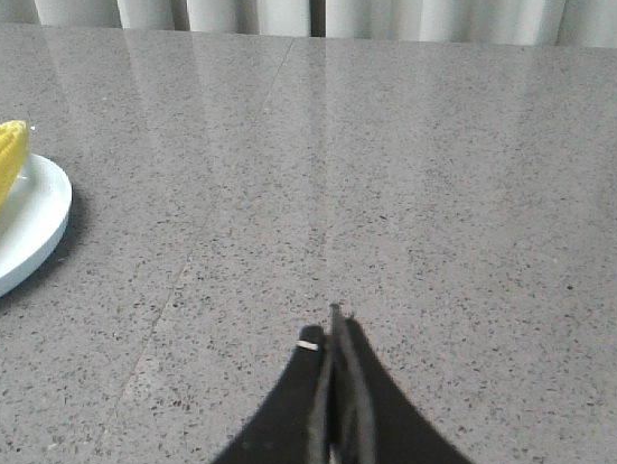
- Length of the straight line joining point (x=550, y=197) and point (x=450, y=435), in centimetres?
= 21.8
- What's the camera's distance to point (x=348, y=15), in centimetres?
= 66.7
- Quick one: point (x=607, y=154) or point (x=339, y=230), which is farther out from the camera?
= point (x=607, y=154)
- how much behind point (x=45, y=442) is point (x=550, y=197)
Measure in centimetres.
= 14.3
